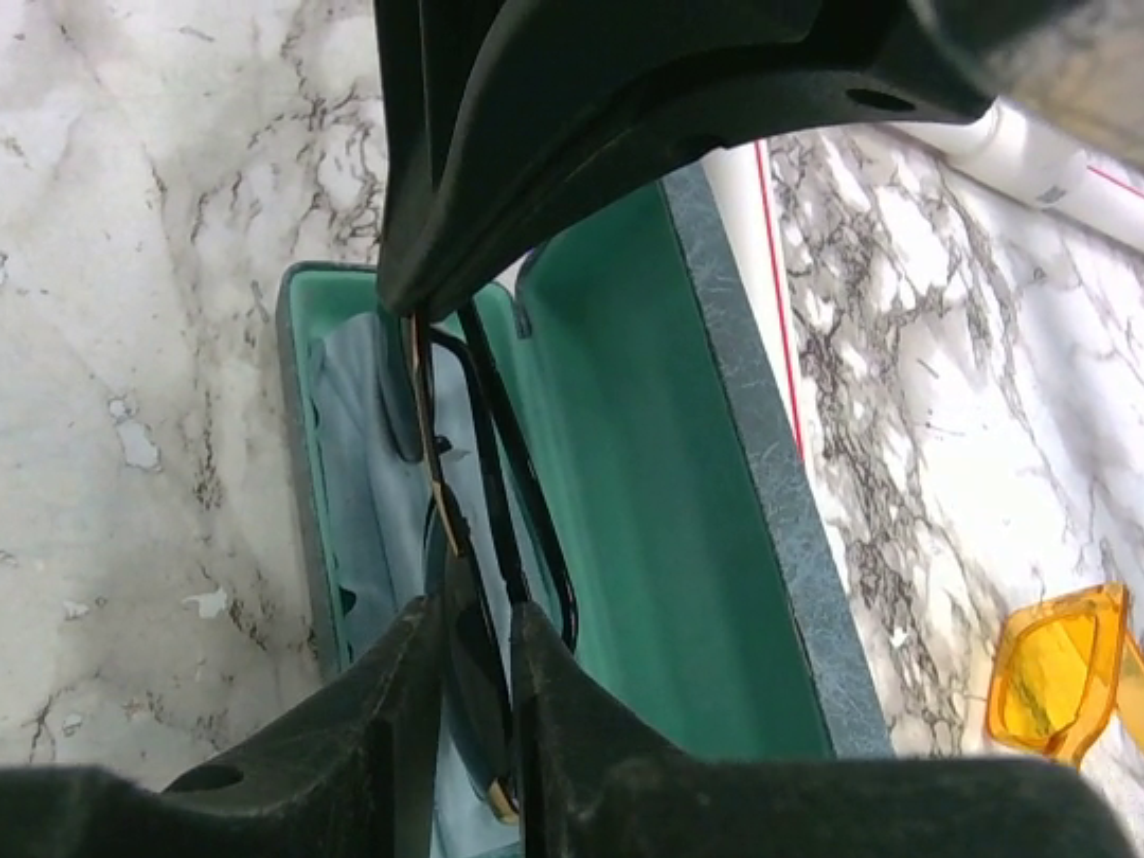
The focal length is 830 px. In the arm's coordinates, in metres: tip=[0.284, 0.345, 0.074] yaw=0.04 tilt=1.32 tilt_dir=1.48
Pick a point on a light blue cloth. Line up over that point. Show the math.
Light blue cloth: at (376, 492)
Spot straight below the gripper: (435, 647)
Offset right in the image ≈ -0.005 m
Offset up in the image ≈ 0.046 m
Image right, in the arm's axes = (cos(yaw), sin(yaw)) = (cos(0.04), sin(0.04)) = (0.999, 0.040)
Image up, in the arm's axes = (-sin(yaw), cos(yaw)) = (-0.040, 0.999)
Move = offset right × image right + offset up × image up = -0.005 × (0.999, 0.040) + 0.046 × (-0.040, 0.999) = (-0.007, 0.046) m
Goal = tip + move = (0.284, 0.345) + (-0.007, 0.046) = (0.277, 0.391) m
Distance to move = √((-0.007)² + 0.046²) = 0.047 m
Lined up before the move (within 0.02 m)? 0.047 ≥ 0.02, so no
